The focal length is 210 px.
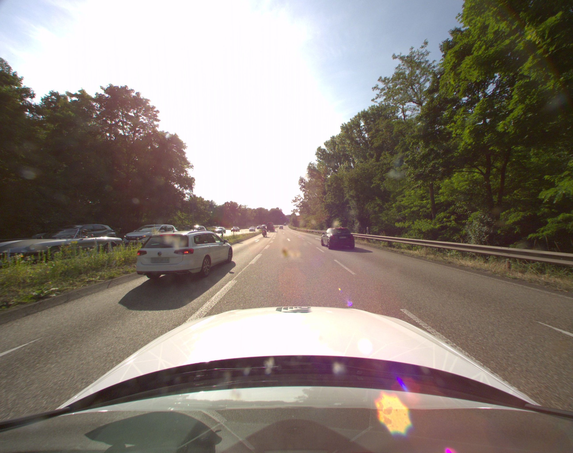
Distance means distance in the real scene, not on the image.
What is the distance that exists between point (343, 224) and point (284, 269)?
2978 cm

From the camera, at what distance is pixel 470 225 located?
1071 centimetres

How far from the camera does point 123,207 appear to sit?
103ft

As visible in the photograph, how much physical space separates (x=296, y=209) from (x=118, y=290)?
63.3 meters

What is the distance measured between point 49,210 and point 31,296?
21975 mm

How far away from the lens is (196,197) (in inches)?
2152

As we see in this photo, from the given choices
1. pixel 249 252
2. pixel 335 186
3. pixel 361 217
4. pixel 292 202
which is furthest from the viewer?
pixel 292 202

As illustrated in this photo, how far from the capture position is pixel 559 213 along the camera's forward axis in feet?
47.1

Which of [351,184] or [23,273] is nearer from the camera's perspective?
[23,273]

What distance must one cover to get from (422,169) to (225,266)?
39.9ft

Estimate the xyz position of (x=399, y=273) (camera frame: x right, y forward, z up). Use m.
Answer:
(3.39, 6.69, -1.49)

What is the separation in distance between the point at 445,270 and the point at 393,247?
24.6 ft

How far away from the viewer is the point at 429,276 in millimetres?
6351

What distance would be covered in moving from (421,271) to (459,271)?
1114 mm

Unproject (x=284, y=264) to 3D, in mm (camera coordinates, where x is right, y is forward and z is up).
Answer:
(-235, 8802, -1583)

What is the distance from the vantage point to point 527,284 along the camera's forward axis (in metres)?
5.29

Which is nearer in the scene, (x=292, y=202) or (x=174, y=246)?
(x=174, y=246)

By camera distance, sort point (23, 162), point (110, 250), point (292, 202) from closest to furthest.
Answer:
point (110, 250), point (23, 162), point (292, 202)

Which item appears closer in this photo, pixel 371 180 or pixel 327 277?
pixel 327 277

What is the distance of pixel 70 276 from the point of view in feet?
18.6

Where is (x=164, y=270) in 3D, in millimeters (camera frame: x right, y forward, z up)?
(-3020, 5139, -1080)

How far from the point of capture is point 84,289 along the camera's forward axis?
5.22 m

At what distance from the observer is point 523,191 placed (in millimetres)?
11866
